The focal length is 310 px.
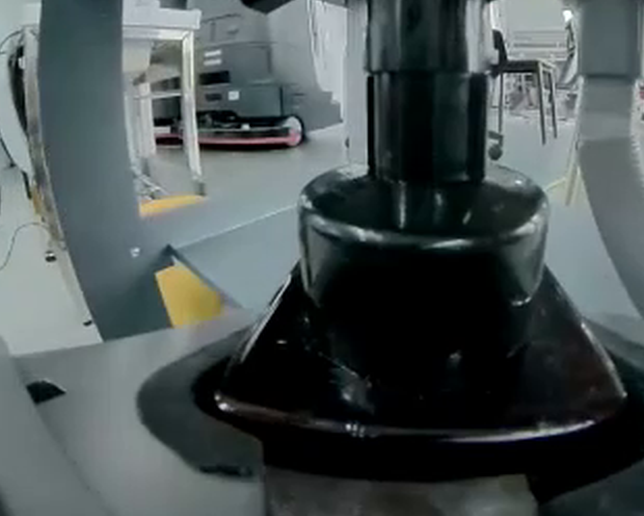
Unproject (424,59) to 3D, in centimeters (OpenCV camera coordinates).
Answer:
(1.8, -3.8, 5.0)

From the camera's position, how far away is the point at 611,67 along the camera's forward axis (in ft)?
0.28

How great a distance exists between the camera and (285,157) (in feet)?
3.90

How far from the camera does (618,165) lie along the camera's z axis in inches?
4.07

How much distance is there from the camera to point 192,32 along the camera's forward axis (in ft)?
2.50

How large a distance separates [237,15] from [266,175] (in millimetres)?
761

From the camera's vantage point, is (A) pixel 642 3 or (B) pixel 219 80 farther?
(B) pixel 219 80

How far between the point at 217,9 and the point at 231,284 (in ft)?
4.75

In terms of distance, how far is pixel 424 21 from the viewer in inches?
1.83

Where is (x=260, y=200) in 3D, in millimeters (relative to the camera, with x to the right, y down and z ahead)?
(-67, -59, 347)

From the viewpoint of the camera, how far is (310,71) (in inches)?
53.83

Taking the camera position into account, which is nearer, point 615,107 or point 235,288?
point 615,107

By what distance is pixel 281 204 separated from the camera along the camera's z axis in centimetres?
35.4

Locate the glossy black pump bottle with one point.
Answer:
(424, 229)

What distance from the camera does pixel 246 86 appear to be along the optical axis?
1224 mm

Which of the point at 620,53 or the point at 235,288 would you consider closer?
the point at 620,53

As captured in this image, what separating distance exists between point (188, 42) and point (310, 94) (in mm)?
737

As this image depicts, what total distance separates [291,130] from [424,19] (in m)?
1.35
